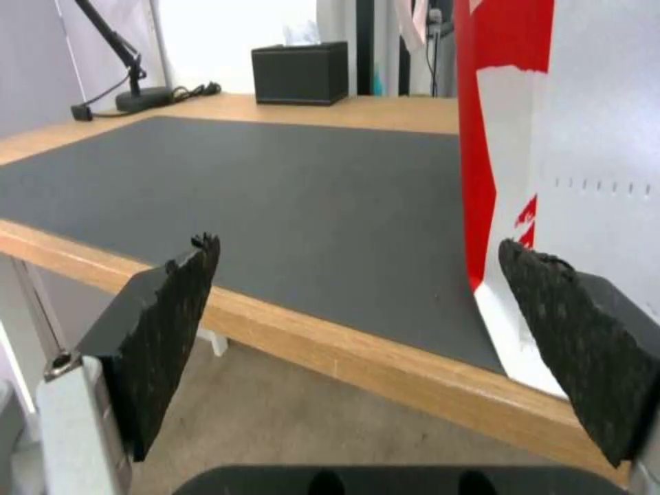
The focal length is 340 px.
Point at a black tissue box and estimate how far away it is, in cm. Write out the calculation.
Location: (308, 74)
Edges: (254, 78), (347, 72)
Size in pixels = √((347 − 254)² + (78 − 72)²) = 93 px
Physical size ≈ 22.6 cm
Depth = focal length × physical size ÷ size in pixels = 340 × 22.6 ÷ 93 = 82.6 cm
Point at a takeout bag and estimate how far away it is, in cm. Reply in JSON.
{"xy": [597, 105], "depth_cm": 16.2}
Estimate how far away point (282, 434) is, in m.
1.143
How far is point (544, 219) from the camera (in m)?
0.189
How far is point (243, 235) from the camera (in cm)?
36.3
